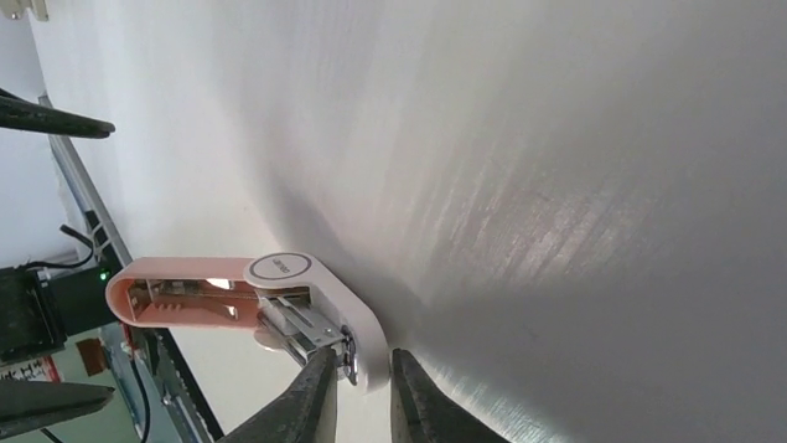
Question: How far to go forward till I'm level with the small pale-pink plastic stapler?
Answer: Approx. 0.031 m

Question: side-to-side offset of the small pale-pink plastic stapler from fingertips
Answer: 0.028 m left

